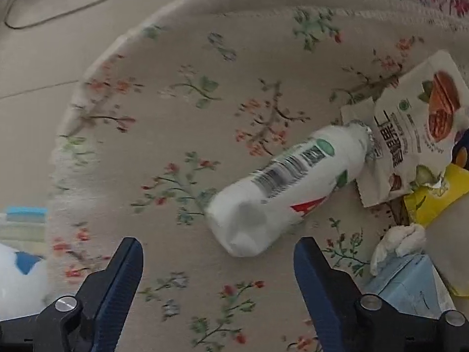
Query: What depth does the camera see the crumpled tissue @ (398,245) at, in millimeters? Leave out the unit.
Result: 165
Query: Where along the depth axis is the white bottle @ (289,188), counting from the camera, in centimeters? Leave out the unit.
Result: 15.7
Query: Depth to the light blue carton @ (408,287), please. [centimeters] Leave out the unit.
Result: 13.7
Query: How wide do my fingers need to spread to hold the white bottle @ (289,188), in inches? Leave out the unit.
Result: 1.4
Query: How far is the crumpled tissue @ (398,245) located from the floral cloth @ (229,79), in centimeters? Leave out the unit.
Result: 15.9
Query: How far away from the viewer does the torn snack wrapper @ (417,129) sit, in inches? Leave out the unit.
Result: 6.6
